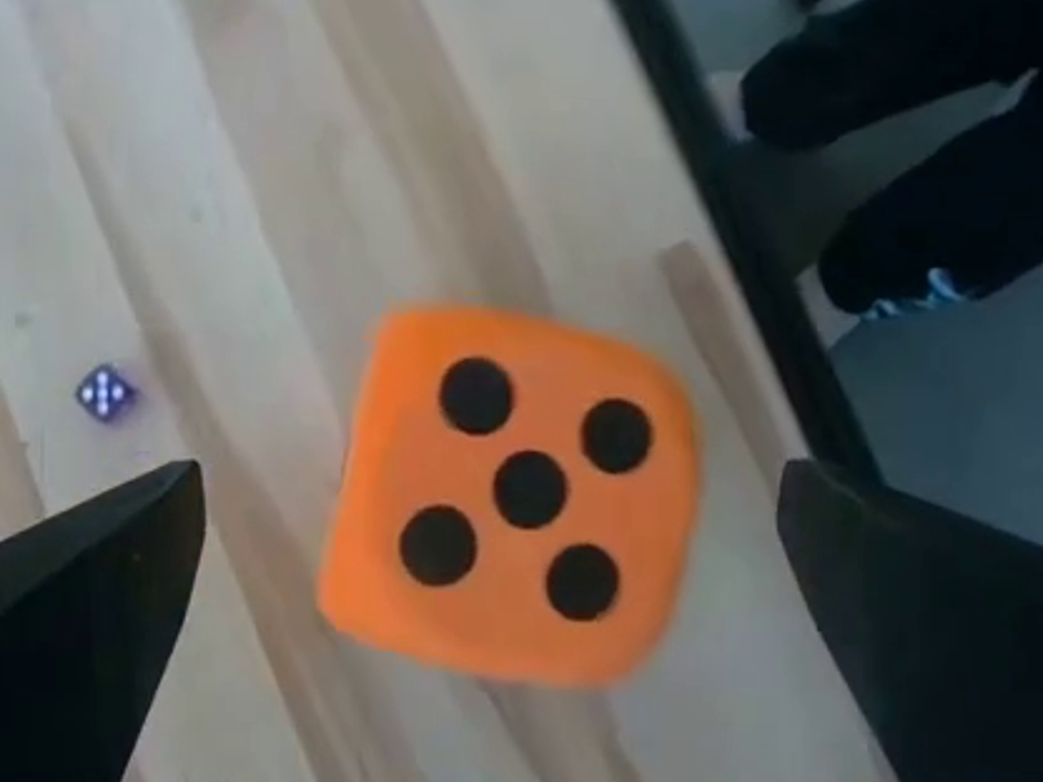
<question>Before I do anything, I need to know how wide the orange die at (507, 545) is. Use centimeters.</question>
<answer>7.7 cm</answer>
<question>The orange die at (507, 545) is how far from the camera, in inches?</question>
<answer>6.8 in</answer>
